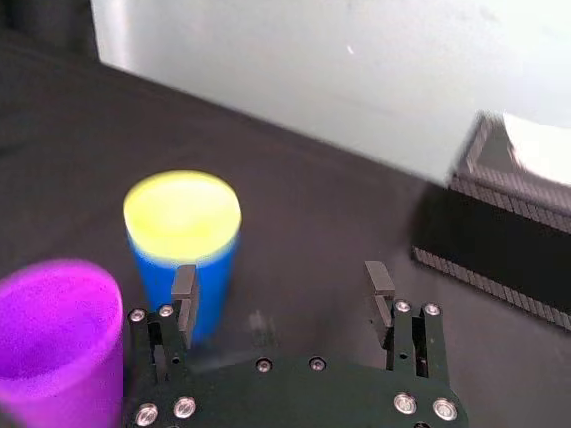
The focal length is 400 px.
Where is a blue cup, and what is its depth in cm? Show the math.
Location: (183, 218)
Opposite edges: (135, 256), (232, 256)
Size in the image = 232 - 135 = 97 px
Real size ≈ 5.2 cm
Distance from the camera = focal length · real size / size in the image = 400 · 5.2 / 97 = 21.4 cm
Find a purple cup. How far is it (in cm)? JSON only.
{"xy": [41, 338], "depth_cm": 20.7}
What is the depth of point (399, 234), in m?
0.36
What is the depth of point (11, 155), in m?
0.41
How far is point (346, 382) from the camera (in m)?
0.12
